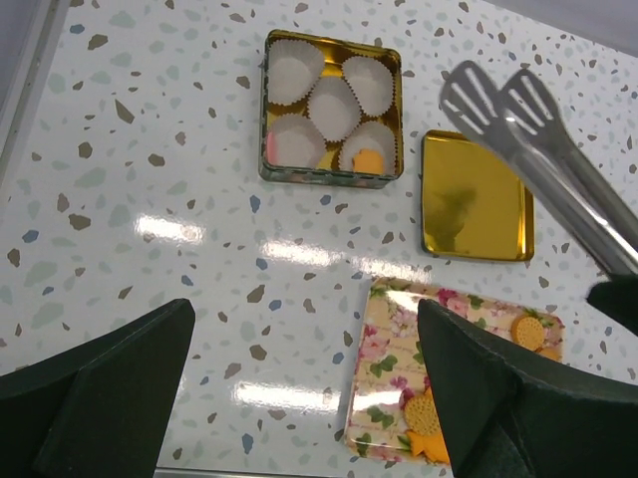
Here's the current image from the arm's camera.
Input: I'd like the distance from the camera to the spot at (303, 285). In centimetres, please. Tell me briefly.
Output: Close to 47.3 centimeters.
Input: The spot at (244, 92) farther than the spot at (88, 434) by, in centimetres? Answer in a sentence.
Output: It's 40.7 centimeters farther away.
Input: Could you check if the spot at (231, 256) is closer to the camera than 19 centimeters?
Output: No
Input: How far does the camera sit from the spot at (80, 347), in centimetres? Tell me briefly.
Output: 9.6 centimeters or so.
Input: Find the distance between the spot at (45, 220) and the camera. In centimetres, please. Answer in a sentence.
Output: It's about 41.3 centimeters away.
